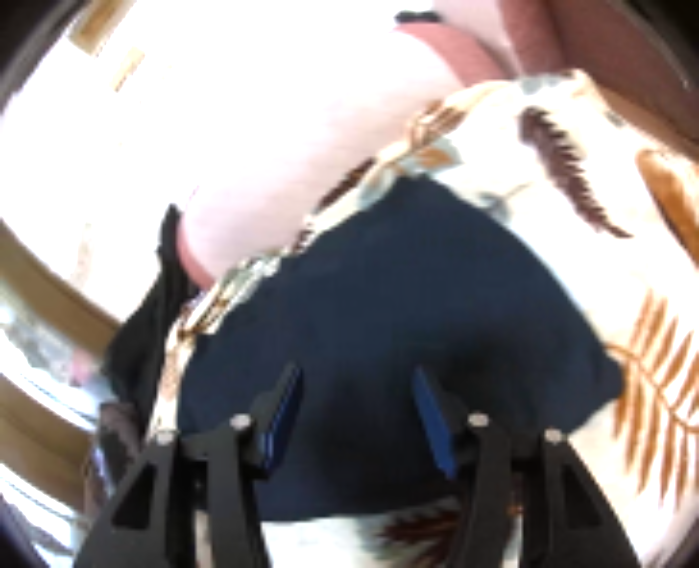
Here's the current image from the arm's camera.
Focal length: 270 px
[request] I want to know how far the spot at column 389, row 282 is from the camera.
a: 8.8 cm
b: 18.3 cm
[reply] b
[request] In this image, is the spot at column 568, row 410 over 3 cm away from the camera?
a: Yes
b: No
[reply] a
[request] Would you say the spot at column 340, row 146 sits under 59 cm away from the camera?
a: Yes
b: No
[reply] a
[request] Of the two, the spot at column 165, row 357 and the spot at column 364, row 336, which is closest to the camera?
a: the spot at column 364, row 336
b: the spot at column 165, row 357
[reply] a
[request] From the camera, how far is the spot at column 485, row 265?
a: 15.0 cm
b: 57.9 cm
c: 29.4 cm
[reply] a
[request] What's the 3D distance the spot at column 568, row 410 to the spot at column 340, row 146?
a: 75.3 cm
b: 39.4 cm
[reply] b
